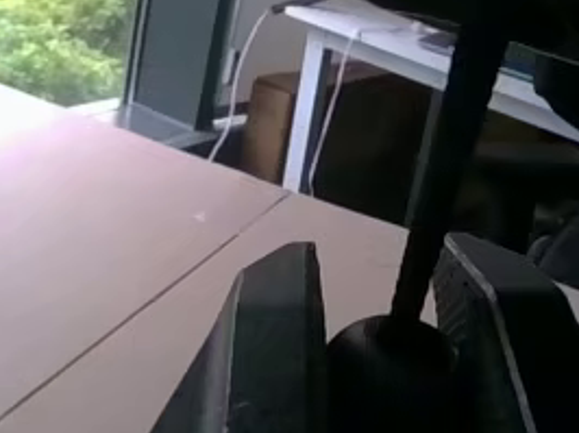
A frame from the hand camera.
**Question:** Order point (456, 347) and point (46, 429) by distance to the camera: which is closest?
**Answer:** The nearer one is point (456, 347).

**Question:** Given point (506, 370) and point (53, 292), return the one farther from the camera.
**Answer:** Point (53, 292) is more distant.

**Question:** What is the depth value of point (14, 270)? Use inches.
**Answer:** About 18.3 in from the camera.

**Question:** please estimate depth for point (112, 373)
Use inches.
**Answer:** Roughly 15.8 in.

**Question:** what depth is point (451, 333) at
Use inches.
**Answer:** Close to 3.6 in.

